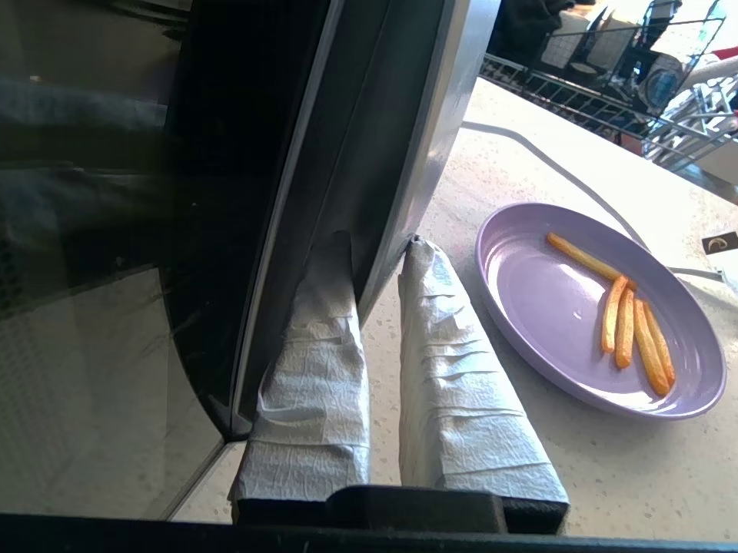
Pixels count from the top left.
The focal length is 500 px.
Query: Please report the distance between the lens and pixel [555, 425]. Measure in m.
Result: 0.314
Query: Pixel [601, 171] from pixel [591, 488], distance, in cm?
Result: 40.4
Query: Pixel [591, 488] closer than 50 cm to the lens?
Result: yes
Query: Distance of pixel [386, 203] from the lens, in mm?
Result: 121
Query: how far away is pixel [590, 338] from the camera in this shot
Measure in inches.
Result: 15.1
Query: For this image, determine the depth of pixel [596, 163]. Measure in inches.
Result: 23.5
